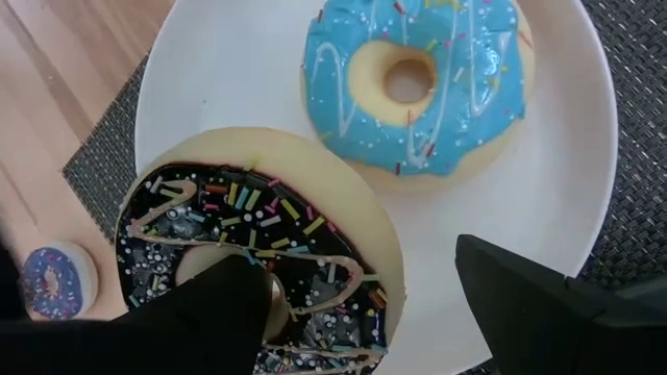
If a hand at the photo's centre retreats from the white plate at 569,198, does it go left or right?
left
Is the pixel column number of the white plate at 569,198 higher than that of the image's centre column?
yes
